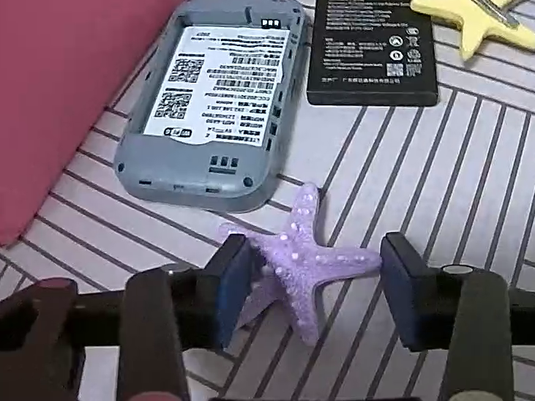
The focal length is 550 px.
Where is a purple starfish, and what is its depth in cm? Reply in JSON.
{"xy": [299, 241], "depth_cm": 17.5}
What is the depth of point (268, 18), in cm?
22.8
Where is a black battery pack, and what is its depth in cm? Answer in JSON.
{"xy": [372, 47], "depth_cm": 22.0}
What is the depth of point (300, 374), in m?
0.156
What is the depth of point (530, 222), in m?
0.176
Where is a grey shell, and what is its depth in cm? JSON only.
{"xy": [215, 94], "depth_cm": 21.2}
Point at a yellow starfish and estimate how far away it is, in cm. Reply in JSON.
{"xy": [479, 21], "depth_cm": 21.6}
